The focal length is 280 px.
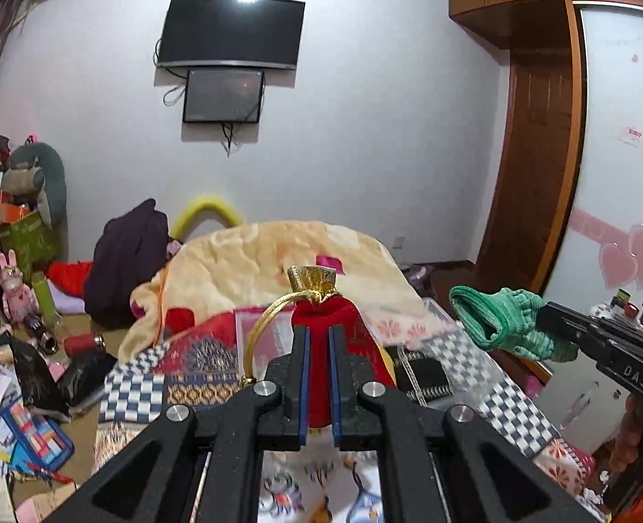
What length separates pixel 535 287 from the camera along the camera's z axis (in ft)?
3.798

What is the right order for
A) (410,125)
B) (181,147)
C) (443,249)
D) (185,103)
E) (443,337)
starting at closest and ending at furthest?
(443,337) < (185,103) < (181,147) < (410,125) < (443,249)

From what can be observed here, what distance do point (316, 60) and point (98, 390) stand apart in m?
1.739

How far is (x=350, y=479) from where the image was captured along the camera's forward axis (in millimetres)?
208

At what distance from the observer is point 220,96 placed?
1.189m

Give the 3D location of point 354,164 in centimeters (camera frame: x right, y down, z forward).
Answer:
(20.2, -59.4, 166.3)

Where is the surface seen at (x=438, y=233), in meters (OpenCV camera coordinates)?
(0.933, -0.222, 2.135)

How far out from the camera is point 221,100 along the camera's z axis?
120.0cm

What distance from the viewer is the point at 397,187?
183.0cm

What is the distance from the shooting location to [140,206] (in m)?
0.864

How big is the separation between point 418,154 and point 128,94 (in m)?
1.841

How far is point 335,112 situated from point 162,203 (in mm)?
1111

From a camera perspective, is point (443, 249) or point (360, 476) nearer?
point (360, 476)

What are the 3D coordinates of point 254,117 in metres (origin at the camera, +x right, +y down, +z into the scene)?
(-0.345, -0.737, 1.298)

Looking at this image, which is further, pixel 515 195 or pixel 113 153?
pixel 515 195

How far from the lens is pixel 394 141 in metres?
1.677

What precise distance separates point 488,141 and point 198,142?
7.076 feet

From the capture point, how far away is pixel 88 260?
1.309 m

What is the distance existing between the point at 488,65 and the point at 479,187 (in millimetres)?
1086

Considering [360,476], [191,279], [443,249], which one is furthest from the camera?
[443,249]

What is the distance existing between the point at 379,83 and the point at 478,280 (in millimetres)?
1779

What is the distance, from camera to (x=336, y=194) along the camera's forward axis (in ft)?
5.625

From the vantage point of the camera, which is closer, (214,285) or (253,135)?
(214,285)
